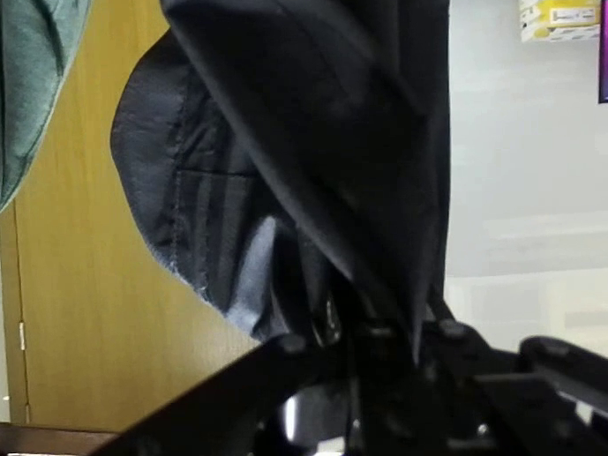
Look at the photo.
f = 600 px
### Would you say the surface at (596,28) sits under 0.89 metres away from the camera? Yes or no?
no

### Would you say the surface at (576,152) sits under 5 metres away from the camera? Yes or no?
yes

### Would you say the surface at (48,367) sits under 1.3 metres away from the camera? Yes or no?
no

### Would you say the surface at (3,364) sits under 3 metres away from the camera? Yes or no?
yes

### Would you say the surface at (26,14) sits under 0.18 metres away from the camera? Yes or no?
no

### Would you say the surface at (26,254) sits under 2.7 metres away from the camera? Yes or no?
yes

